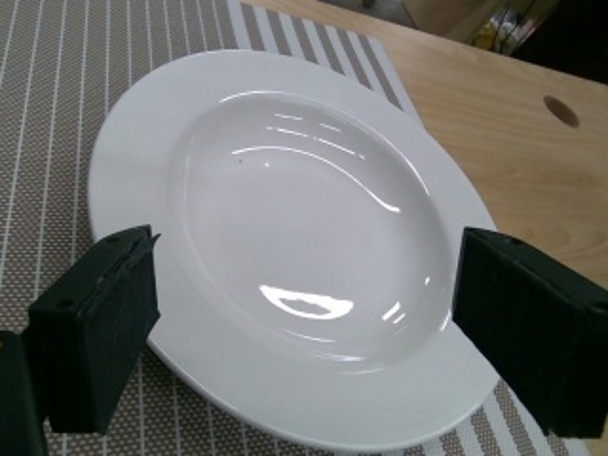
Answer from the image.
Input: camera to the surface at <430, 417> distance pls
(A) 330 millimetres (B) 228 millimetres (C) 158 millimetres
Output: C
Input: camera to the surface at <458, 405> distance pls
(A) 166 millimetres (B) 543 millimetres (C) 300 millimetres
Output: A
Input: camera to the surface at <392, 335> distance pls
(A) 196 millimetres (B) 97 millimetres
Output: A
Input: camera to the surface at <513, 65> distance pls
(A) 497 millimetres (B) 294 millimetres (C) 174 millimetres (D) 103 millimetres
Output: A
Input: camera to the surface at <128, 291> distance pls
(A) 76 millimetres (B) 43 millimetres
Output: A
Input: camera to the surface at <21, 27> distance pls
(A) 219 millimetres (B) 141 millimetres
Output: A
